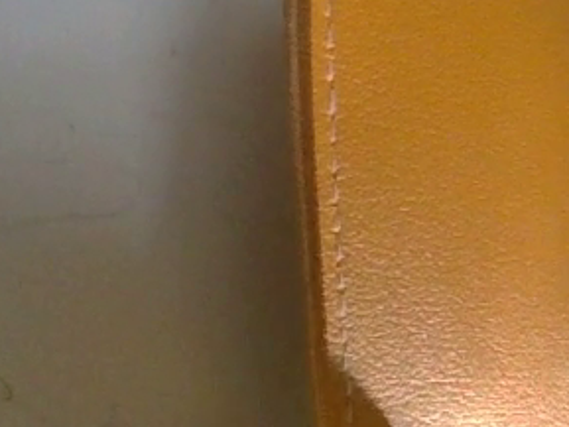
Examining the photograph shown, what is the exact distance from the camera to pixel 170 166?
8.5cm

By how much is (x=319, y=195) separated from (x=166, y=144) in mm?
17

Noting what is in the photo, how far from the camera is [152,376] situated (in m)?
0.09

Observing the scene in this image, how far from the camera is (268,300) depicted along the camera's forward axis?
0.308ft

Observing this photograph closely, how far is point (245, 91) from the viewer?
8.8 centimetres

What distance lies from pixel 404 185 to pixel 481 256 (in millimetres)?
16

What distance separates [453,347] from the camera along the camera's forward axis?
0.10 m

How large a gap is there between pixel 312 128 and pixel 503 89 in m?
0.03

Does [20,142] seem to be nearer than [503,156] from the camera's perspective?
Yes

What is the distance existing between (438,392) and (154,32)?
0.05 metres

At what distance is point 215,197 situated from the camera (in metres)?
0.09

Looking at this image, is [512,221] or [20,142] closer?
[20,142]

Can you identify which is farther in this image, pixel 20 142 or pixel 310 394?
pixel 310 394

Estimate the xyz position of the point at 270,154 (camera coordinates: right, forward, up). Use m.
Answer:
(-0.001, 0.091, 0.007)

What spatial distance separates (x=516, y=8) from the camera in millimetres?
94

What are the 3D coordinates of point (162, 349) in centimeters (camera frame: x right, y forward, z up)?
(-1.3, 8.7, -1.5)

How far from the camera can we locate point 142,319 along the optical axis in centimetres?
8.5

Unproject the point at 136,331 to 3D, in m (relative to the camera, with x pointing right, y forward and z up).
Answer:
(-0.016, 0.085, -0.013)

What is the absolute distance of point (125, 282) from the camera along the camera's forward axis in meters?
0.08

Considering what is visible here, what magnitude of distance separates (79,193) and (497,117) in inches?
1.99
